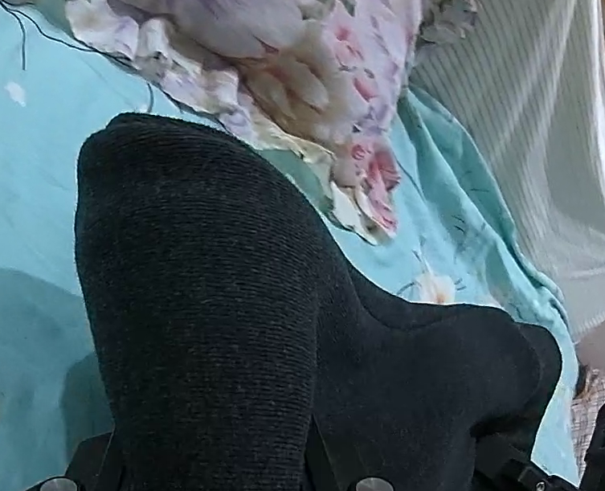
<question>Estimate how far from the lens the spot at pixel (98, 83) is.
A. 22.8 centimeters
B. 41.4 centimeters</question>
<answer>A.</answer>
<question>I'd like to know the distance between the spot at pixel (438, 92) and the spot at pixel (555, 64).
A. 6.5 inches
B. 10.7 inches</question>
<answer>A.</answer>
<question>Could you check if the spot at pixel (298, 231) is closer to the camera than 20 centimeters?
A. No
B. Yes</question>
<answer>B.</answer>
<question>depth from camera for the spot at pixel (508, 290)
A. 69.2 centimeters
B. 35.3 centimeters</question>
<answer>A.</answer>
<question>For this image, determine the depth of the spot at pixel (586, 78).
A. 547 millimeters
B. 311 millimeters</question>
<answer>A.</answer>
